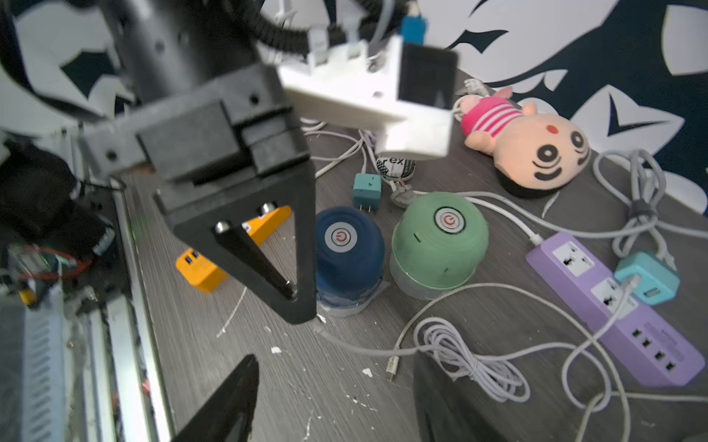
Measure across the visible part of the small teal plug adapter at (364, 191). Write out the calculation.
Physical span ≈ 4.1 cm
Endpoints: (352, 190), (380, 193)
Apparent span = √((380 - 352)² + (193 - 190)²) = 28 px
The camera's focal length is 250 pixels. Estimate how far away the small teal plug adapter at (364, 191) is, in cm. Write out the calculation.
Depth = focal length · physical span / apparent span = 250 · 4.1 / 28 = 36.6 cm
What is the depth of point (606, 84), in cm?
40.4
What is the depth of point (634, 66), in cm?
37.2
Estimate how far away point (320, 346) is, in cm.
28.4
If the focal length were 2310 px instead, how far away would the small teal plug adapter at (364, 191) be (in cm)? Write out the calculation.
Depth = focal length · physical span / apparent span = 2310 · 4.1 / 28 = 338.2 cm
